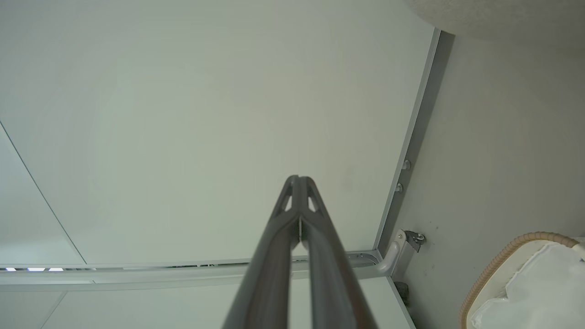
Query: In terms of distance to the camera, which is greater: the surface at (517,302) or the surface at (151,283)? Tell me briefly.
Result: The surface at (151,283), it's more distant.
Query: How far back from the lens is the surface at (517,28)? Use centimetres. Tell me briefly.
Result: Looks like 19.5 cm.
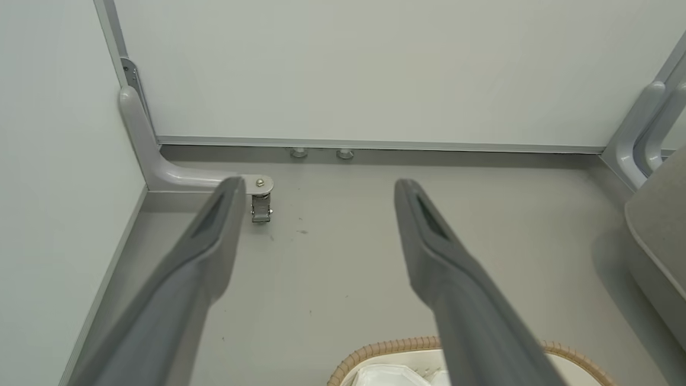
Query: In terms of distance to the camera, which is greater: the surface at (66,78) or the surface at (259,303)? Tell me briefly.
Result: The surface at (259,303), it's more distant.
Query: How far back from the lens is the surface at (540,86)? Use centimetres. Tell me briefly.
Result: Looks like 69.3 cm.
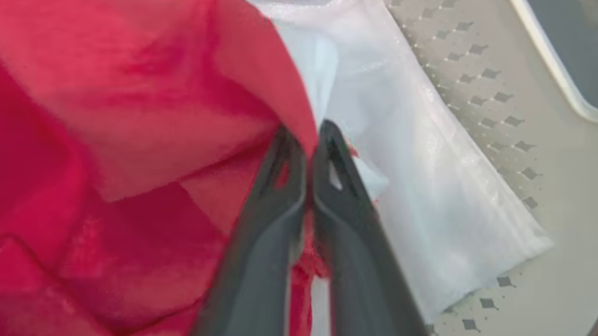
Query: How far back from the lens is the surface at (372,50)? Use centimetres. Tell me briefly.
Result: Looks like 22.0 cm.
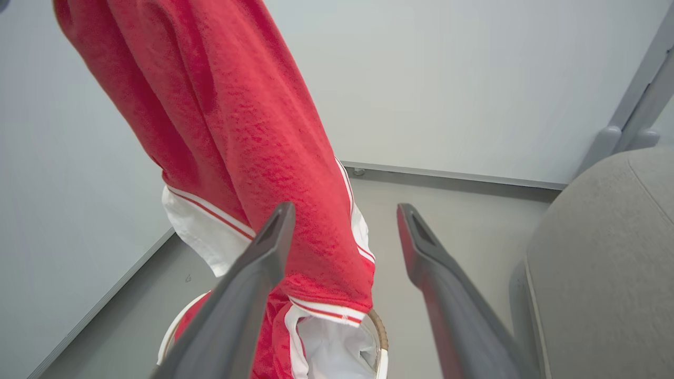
Query: How far back from the lens is the surface at (527,131)? Use centimetres. Tell me briefly.
Result: Looks like 55.5 cm.
